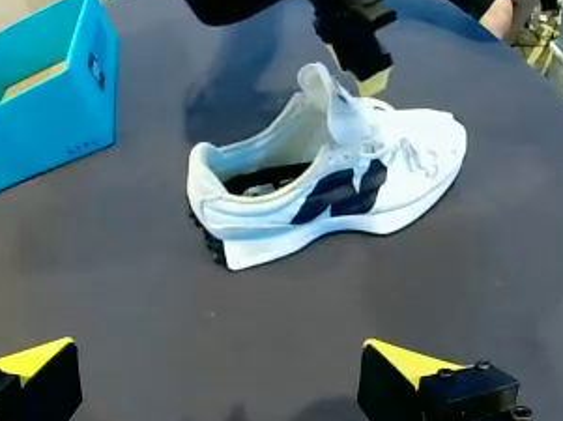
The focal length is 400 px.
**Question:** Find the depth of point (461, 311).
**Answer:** It's about 32.6cm away.

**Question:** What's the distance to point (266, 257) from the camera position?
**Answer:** Its depth is about 37.5cm.

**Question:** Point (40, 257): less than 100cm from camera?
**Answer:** yep

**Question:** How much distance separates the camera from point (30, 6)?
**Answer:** About 212.0cm.

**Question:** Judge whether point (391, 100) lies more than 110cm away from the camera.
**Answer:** nope

